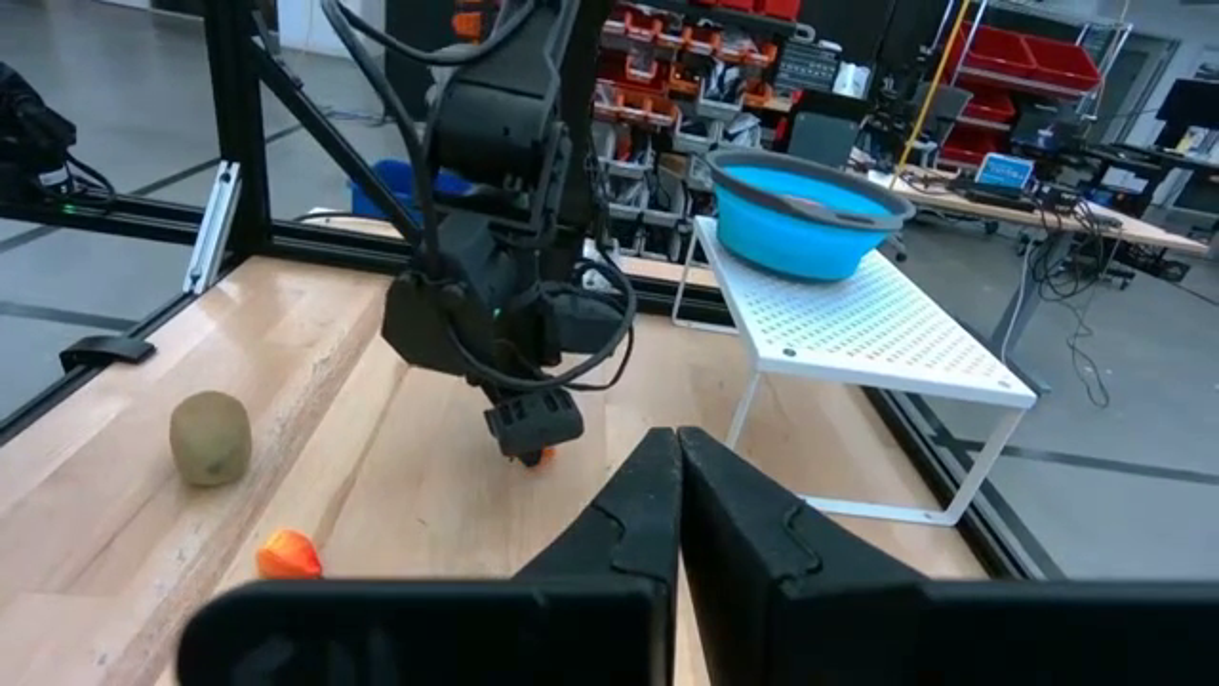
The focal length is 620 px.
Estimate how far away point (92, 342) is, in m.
0.519
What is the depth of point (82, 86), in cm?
346.3
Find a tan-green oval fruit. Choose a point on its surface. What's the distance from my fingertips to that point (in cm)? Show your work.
Where the fingertips would meet: at (672, 452), depth ≈ 10.9 cm
Tan-green oval fruit: at (210, 422), depth ≈ 40.9 cm
Ahead = object depth - fingertip depth = 40.9 - 10.9 = 30.0 cm
Right of the fingertips ≈ -27.9 cm
Down from the fingertips ≈ 3.2 cm
Distance = √(ahead² + right² + down²) = √(30.0² + (-27.9)² + 3.2²) = 41.1 cm
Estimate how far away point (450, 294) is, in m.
0.316
